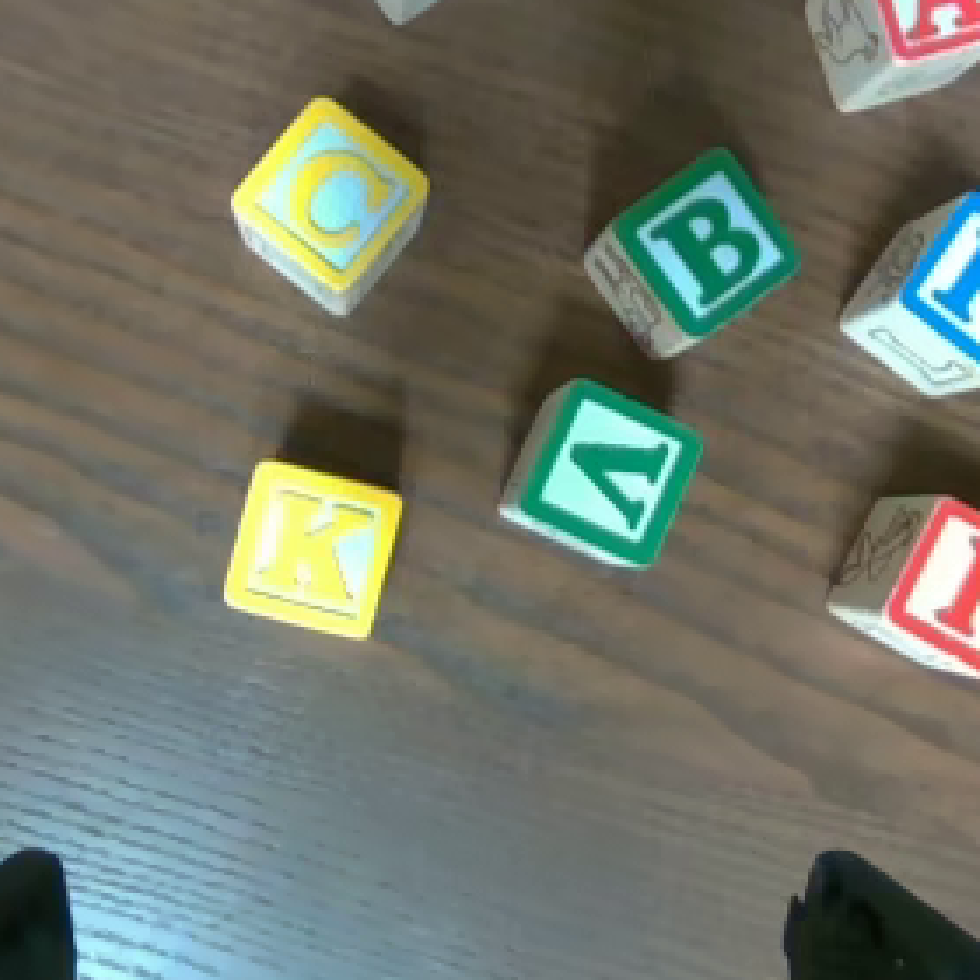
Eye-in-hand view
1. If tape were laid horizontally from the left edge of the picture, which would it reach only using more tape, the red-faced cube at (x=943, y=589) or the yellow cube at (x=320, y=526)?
The red-faced cube
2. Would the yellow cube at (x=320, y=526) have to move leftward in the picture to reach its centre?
No
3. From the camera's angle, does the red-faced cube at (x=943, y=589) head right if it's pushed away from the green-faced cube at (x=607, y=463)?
Yes
